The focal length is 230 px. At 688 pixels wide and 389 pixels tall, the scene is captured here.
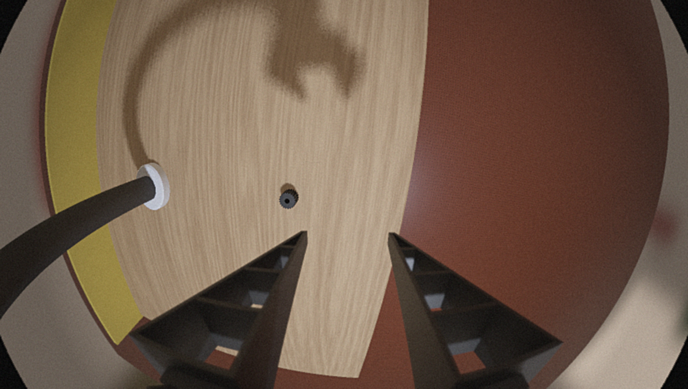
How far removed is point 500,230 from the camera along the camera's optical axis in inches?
44.79

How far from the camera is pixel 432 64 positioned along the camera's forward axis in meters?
0.916

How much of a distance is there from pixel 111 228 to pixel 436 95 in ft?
4.353

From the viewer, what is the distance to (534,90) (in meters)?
0.894

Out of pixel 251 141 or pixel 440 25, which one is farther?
pixel 440 25

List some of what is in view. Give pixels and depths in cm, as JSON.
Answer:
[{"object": "gear", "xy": [290, 195], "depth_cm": 31.6}]

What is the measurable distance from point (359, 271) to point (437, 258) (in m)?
0.998

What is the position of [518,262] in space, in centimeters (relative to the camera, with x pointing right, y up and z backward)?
(118.0, -46.3, -120.0)

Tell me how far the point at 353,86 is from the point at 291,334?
489 millimetres

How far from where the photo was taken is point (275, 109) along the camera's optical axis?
0.303 metres

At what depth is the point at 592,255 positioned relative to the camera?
1.181 metres

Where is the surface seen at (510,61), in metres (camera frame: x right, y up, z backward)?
(0.893, 0.715, -0.864)

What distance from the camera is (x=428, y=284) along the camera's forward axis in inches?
3.18

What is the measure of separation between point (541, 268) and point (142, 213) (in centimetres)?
215.1

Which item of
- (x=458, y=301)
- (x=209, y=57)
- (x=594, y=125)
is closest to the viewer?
(x=458, y=301)

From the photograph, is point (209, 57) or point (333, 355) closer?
point (209, 57)

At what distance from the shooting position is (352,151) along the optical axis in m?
0.317

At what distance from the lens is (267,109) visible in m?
0.304
